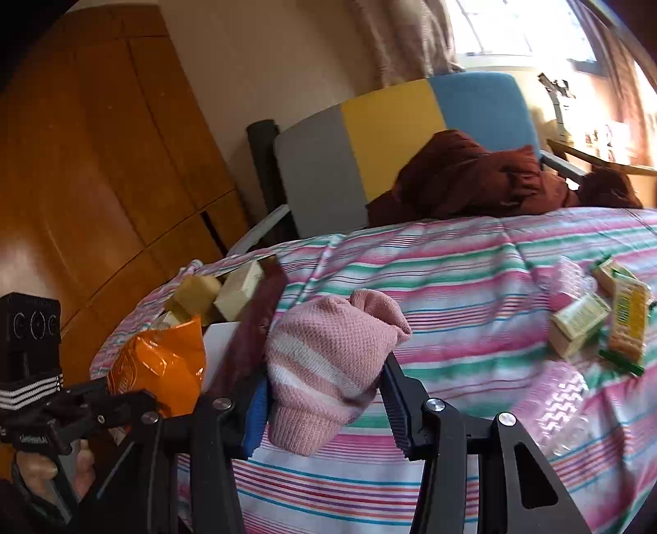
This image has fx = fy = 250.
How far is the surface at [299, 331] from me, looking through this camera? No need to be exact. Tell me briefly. The surface at [299, 331] is at a depth of 10 cm.
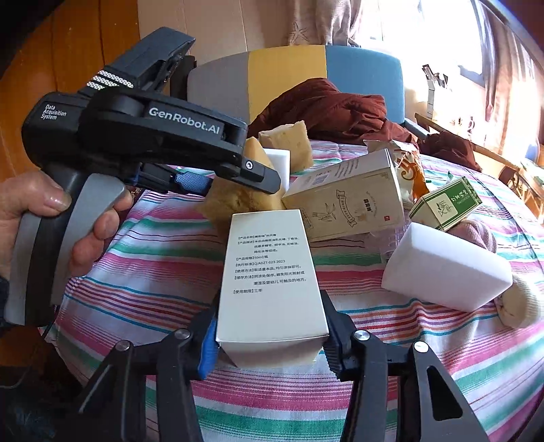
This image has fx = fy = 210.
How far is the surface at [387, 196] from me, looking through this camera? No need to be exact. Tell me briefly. The surface at [387, 196] is at a depth of 13 cm.
